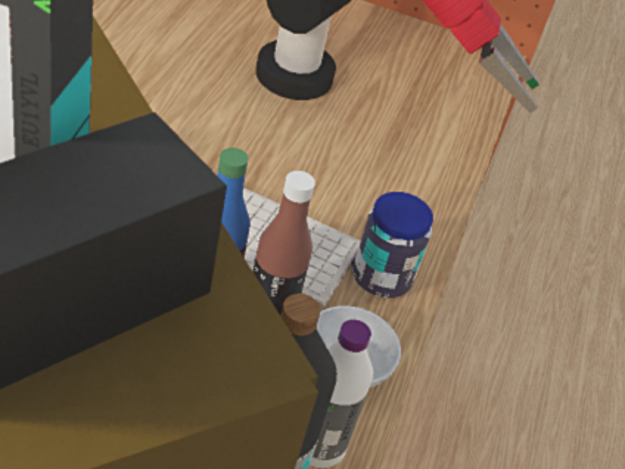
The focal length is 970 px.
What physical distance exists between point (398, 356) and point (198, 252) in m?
0.787

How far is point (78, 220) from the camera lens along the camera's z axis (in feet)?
1.032

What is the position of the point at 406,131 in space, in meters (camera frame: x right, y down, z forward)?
(0.142, -0.156, 1.485)

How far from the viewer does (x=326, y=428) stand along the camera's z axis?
987mm

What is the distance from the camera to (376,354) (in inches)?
45.30

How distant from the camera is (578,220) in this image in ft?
8.767

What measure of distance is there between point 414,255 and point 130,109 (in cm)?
76.1

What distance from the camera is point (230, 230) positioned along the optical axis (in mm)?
1053

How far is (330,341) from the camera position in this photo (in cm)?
115.6

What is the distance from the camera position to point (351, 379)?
37.03 inches

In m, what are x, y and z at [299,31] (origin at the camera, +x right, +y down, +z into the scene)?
(-0.018, -0.294, 1.413)

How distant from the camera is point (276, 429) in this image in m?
0.359

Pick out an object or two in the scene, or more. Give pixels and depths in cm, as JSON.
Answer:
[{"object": "jar", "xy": [392, 244], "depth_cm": 115.8}, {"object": "block", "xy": [43, 255], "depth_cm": 30.1}, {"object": "bottle", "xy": [286, 242], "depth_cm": 103.7}]
